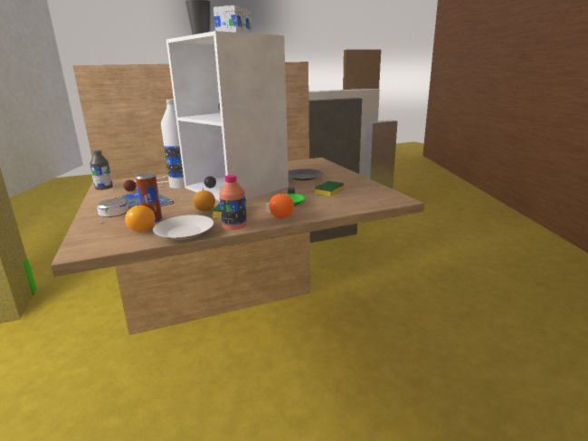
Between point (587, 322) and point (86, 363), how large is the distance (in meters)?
2.526

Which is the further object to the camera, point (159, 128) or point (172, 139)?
point (159, 128)

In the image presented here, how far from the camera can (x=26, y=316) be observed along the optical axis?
6.954ft

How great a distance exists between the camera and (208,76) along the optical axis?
1301 mm

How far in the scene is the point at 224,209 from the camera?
96.7 cm

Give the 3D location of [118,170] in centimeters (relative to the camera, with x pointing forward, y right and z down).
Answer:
(165.6, -79.5, -22.7)

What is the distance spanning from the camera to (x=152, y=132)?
165.3 cm

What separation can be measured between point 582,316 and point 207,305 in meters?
2.021

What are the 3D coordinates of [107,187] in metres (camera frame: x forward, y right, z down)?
(1.365, -0.695, -0.123)

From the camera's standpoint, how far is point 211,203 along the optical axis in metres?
1.101

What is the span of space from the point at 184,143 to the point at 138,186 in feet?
1.159

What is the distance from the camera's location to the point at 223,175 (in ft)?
4.777

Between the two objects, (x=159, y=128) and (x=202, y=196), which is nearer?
(x=202, y=196)

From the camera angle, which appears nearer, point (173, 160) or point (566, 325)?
point (173, 160)

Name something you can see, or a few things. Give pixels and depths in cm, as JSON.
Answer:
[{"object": "plate", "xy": [304, 174], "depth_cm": 148.8}, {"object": "can", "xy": [112, 207], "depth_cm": 108.0}, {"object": "bottle", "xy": [232, 205], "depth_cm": 95.8}]

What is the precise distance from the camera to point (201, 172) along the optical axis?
138.0 centimetres

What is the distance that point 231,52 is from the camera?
1.039 meters

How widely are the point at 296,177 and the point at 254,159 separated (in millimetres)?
279
